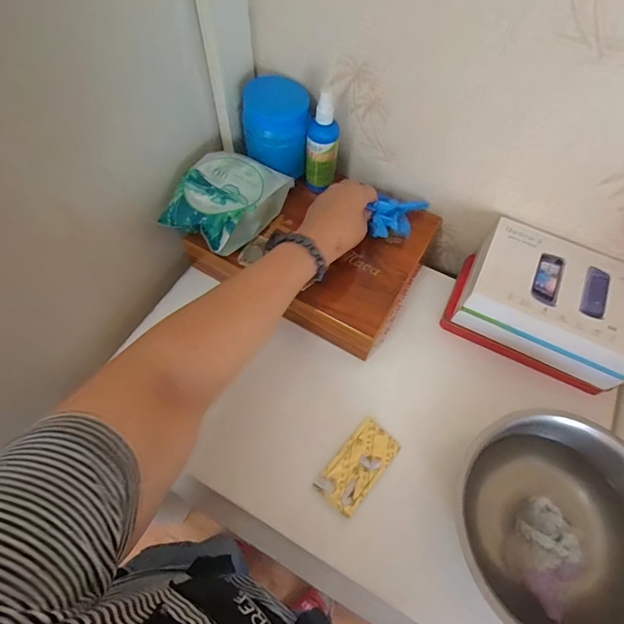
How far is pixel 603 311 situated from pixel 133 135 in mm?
526

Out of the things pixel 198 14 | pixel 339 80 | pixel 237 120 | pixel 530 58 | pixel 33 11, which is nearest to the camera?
pixel 33 11

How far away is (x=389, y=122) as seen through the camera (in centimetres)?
46.6

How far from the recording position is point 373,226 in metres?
0.480

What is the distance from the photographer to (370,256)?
1.623 ft

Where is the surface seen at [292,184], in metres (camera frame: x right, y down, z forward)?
(-0.027, -0.169, 0.511)

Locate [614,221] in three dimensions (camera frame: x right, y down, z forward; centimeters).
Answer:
(33.6, -10.0, 42.7)

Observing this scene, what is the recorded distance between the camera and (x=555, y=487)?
40.2 cm

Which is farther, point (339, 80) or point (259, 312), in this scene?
point (339, 80)

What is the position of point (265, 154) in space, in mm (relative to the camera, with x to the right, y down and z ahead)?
(-59, -202, 493)

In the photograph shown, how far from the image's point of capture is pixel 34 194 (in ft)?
0.860

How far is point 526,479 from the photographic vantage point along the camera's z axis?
40.9 centimetres

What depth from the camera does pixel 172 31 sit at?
1.253 ft

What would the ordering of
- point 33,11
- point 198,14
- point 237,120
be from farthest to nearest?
point 237,120
point 198,14
point 33,11

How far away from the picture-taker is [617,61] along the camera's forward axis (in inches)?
12.62

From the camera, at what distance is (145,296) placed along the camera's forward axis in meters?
0.538

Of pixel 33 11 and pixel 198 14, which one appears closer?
pixel 33 11

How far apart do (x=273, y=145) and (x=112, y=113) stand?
0.667 feet

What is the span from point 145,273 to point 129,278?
0.111 feet

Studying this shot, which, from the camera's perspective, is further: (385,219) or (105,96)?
(385,219)

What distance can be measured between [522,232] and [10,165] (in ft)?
1.640

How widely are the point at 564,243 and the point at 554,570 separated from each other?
0.351 meters

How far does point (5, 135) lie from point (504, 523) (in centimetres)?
51.6
